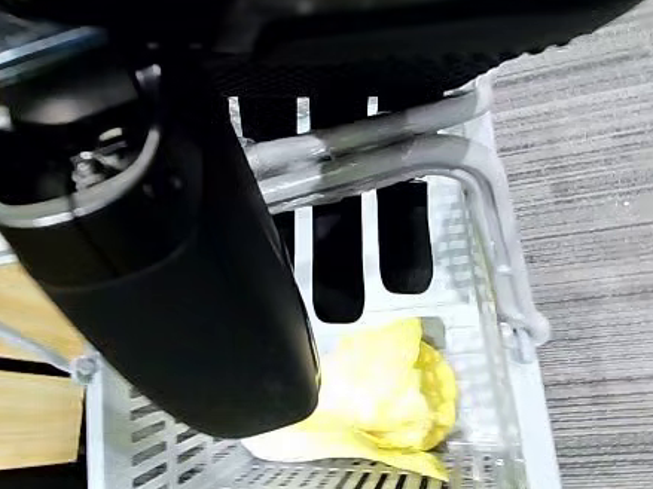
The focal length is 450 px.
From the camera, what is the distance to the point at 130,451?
0.308 meters

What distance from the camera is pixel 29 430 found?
53.8 cm

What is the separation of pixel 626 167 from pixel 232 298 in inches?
28.36

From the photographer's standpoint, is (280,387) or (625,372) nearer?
(280,387)

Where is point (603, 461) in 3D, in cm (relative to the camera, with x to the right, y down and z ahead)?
(31.1, 24.4, 53.1)

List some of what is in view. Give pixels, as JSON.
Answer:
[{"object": "yellow leafy vegetable", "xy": [388, 396]}]

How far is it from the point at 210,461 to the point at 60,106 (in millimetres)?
375

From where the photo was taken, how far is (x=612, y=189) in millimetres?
633

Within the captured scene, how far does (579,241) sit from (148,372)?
655mm

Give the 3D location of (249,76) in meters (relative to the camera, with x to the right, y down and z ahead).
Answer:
(-0.013, -0.027, 0.072)

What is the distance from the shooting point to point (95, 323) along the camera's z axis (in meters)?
0.065

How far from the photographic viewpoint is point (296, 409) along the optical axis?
3.74 inches

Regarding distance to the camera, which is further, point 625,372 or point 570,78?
point 570,78

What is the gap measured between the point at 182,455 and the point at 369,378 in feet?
0.533

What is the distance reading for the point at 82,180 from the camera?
5.4cm

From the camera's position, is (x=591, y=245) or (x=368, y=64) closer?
(x=368, y=64)

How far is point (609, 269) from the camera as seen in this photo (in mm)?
598

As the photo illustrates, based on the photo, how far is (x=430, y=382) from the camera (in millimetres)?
398
